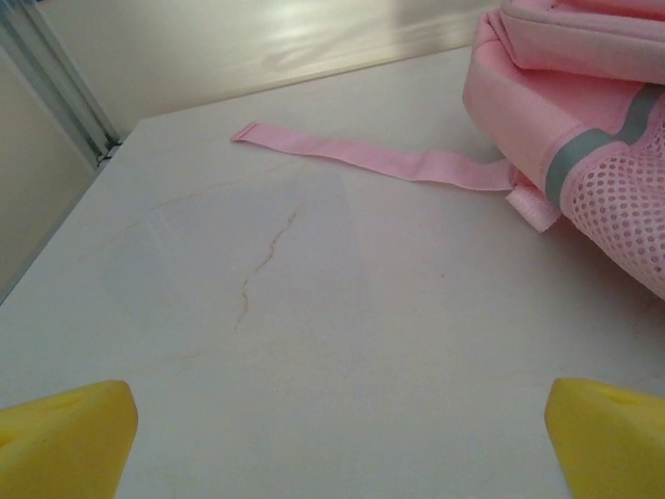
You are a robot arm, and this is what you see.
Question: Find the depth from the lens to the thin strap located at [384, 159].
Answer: 30.1 centimetres

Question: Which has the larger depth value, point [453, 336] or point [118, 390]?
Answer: point [453, 336]

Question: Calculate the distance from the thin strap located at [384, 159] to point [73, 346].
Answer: 23.6 centimetres

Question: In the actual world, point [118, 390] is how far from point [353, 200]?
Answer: 20.6 centimetres

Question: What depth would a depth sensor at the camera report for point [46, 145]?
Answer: 42.6 centimetres

